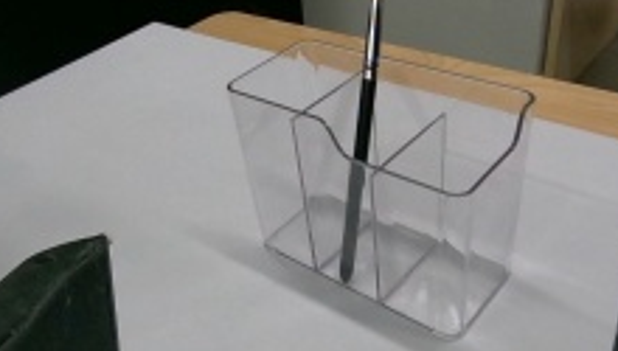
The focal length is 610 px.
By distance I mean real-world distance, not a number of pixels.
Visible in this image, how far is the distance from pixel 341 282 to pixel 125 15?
4.645 feet

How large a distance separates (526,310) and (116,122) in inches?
13.70

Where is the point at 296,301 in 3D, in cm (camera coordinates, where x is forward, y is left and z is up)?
(31.0, 0.6, -6.5)

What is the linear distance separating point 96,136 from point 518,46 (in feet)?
4.218

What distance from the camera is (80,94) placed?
54.4 centimetres

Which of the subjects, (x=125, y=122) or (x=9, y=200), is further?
(x=125, y=122)

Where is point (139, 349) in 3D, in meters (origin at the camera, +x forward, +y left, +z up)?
(0.296, 0.084, -0.086)

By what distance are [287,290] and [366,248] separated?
2.29 inches

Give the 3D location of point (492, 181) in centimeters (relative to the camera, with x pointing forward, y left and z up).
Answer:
(24.1, -7.2, -0.3)

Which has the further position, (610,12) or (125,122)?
(610,12)

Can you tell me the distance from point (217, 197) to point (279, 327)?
12.1cm

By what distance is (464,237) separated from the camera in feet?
0.785

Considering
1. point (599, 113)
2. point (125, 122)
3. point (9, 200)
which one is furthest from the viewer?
point (125, 122)

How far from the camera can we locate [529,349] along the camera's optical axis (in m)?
0.269

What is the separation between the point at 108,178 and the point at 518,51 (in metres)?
1.326

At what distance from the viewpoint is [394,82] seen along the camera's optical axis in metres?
0.297

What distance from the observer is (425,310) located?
280mm

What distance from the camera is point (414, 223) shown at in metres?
0.252

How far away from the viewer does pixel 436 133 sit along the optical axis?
0.286 metres

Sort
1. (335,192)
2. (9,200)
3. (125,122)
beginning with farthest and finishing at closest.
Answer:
(125,122) → (9,200) → (335,192)

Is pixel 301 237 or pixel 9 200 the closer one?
pixel 301 237

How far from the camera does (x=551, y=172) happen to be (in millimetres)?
372

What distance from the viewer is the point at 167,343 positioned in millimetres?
298
